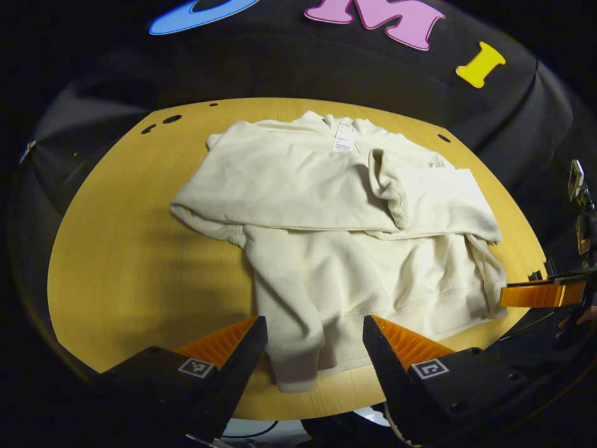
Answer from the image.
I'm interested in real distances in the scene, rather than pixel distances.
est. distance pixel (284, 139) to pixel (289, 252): 246 mm.
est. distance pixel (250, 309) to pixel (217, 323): 37 mm.
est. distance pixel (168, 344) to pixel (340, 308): 176 mm.
